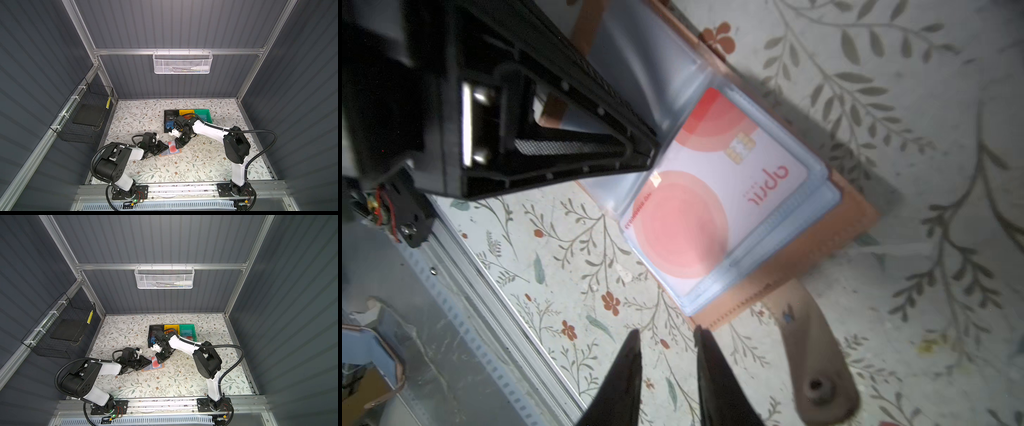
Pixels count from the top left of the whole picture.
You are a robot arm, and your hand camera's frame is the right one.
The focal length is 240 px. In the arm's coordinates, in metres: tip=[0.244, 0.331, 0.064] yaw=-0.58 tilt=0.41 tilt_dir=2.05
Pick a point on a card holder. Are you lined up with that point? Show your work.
Card holder: pixel (802, 257)
Spot straight below the gripper: (697, 294)
Gap right in the image ≈ 0.047 m
Gap up in the image ≈ 0.027 m
Image right, in the arm's axes = (cos(yaw), sin(yaw)) = (cos(-0.58), sin(-0.58)) = (0.836, -0.548)
Image up, in the arm's axes = (-sin(yaw), cos(yaw)) = (0.548, 0.836)
Move = gap right × image right + gap up × image up = 0.047 × (0.836, -0.548) + 0.027 × (0.548, 0.836) = (0.054, -0.003) m
Target = tip + move = (0.244, 0.331) + (0.054, -0.003) = (0.298, 0.328) m
Length of the move = √(0.054² + (-0.003)²) = 0.054 m
Lined up (within 0.02 m)? 0.054 ≥ 0.02, so no
